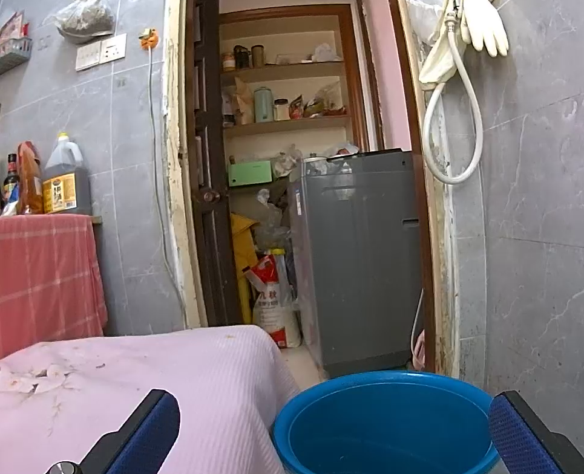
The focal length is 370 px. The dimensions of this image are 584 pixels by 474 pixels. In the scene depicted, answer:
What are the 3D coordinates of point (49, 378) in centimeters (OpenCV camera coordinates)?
(-30.7, 16.1, 36.7)

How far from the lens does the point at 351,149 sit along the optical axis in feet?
7.103

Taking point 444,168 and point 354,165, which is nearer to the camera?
point 444,168

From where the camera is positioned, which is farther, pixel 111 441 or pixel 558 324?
pixel 558 324

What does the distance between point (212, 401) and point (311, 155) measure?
206.4 centimetres

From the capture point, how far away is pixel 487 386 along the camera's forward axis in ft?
3.092

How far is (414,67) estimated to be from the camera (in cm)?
97.8

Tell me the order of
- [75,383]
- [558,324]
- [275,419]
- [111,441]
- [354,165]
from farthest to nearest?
[354,165] → [558,324] → [275,419] → [75,383] → [111,441]

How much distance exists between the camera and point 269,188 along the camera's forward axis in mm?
1954

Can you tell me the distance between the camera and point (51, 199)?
845 millimetres

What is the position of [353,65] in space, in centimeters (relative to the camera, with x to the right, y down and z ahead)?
(35.7, -108.2, 213.4)

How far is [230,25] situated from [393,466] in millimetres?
2496

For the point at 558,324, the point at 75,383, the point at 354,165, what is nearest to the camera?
the point at 75,383

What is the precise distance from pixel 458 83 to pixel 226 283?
131.6 cm

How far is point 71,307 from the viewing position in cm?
72.8

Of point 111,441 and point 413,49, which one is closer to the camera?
point 111,441

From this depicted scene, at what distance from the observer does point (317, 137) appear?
2.264 metres

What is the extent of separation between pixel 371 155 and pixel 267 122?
1040 mm

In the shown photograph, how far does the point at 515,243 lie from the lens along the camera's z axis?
0.794 m

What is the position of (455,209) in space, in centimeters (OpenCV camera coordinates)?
(44.6, -8.5, 95.7)

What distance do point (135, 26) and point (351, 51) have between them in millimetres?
1566

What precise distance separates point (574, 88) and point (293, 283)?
1.581 meters

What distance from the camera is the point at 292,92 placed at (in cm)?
225.7
